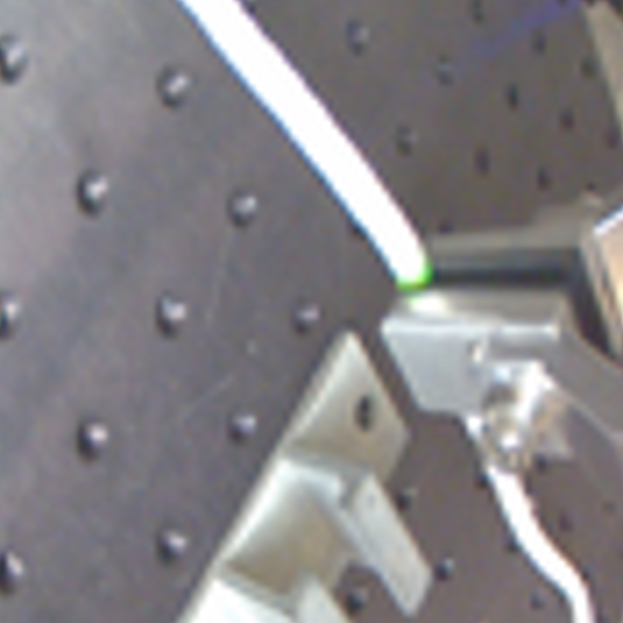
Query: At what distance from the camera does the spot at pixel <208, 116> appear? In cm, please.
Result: 14.7 centimeters
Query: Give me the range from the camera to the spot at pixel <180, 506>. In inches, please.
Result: 5.6 inches
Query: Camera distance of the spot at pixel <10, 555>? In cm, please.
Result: 11.9 centimeters
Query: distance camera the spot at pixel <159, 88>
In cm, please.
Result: 13.9 centimeters
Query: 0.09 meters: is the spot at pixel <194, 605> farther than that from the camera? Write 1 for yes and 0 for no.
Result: 1
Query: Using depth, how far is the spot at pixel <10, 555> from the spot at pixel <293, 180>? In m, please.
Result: 0.083 meters
